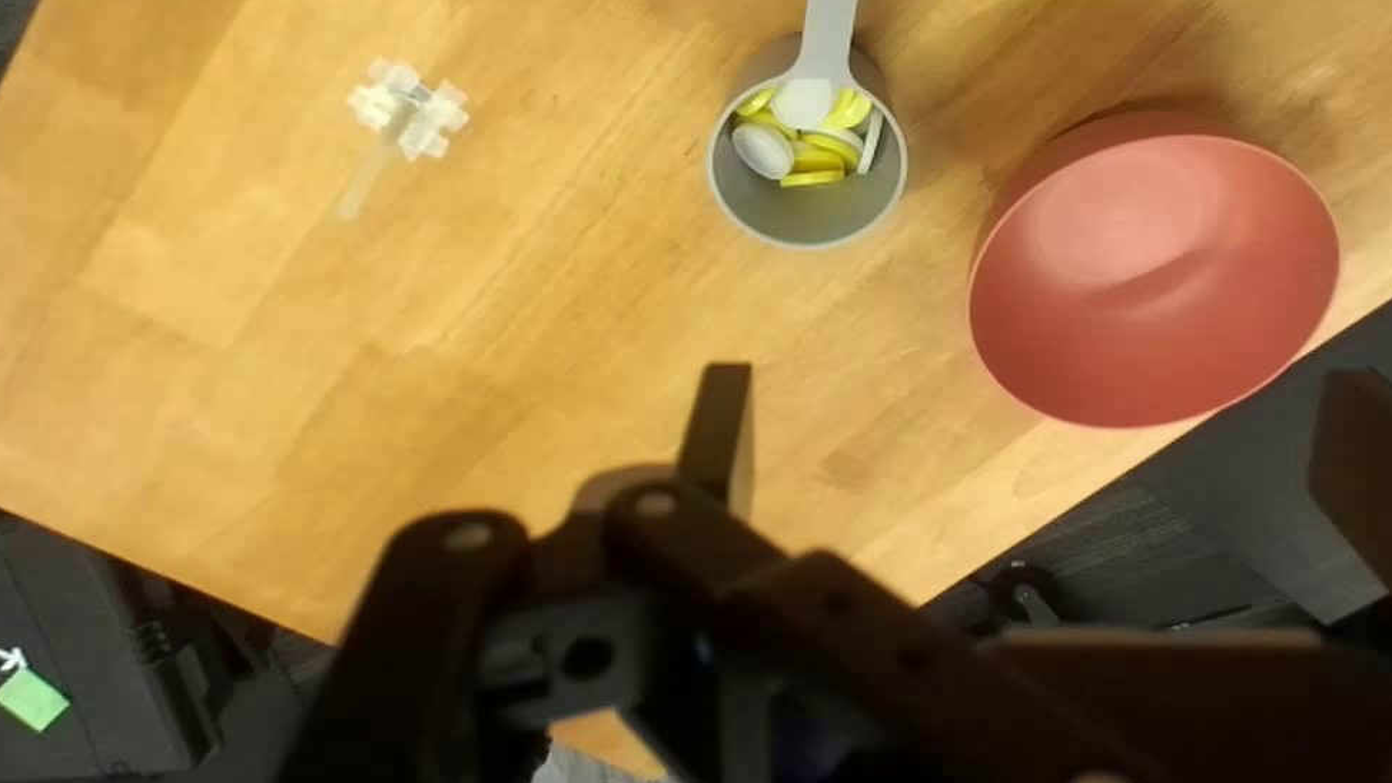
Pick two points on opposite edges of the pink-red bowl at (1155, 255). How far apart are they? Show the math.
Actual size ~ 15.9 cm
Edges: (1086, 424), (1216, 129)
Size in pixels = sqrt((1216 - 1086)**2 + (424 - 129)**2) = 322 px
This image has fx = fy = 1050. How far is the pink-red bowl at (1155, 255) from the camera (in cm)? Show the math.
Distance from the camera = focal length * actual size / size in pixels = 1050 * 15.9 / 322 = 51.8 cm
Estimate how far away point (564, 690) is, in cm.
11.4
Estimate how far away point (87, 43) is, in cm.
47.5
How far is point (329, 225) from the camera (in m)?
0.536
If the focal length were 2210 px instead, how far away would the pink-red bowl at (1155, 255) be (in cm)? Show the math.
Distance from the camera = focal length * actual size / size in pixels = 2210 * 15.9 / 322 = 109.1 cm
